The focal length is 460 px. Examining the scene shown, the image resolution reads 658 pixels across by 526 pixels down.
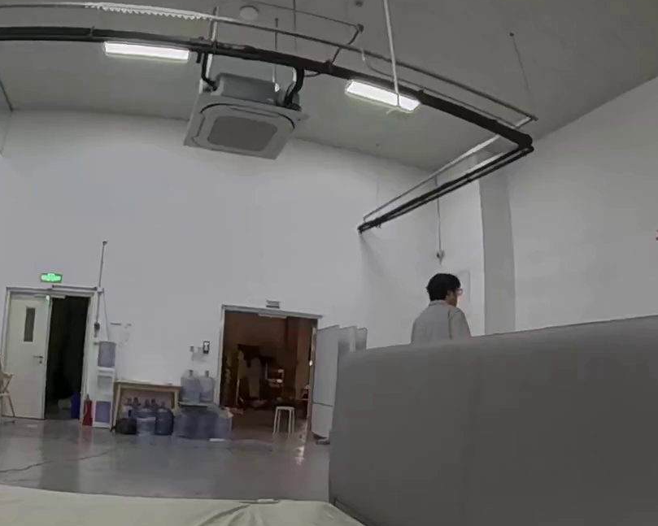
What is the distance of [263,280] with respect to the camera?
7790 mm

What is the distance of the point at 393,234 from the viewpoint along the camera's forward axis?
907.1 centimetres

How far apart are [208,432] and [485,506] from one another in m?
5.970

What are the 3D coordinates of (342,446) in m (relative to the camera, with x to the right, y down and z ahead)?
(0.055, 0.565, 1.369)

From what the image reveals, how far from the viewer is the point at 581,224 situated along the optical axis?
7.020m

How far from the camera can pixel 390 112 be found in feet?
25.323

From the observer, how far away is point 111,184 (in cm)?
712.1

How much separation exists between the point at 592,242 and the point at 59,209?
849.8 cm

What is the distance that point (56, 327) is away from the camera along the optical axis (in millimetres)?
6525

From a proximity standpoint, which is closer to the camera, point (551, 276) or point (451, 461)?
point (451, 461)

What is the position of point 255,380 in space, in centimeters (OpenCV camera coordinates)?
(-134.8, 218.3, 837.6)

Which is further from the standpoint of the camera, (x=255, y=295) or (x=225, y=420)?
(x=255, y=295)

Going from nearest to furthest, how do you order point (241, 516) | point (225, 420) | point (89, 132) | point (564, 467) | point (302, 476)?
point (564, 467)
point (241, 516)
point (302, 476)
point (225, 420)
point (89, 132)

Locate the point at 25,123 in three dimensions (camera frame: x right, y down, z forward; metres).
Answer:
(-5.046, -2.729, 6.748)

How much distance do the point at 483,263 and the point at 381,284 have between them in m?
1.919

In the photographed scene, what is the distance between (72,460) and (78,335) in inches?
140.42

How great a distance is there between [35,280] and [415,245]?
22.799ft

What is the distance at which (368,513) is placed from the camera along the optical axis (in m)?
1.141

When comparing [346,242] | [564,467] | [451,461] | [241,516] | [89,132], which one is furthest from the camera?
[346,242]

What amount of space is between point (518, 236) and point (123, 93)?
24.012ft

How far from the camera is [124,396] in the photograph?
604.5cm

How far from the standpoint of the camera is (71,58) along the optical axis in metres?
5.854

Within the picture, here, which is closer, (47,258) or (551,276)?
(47,258)
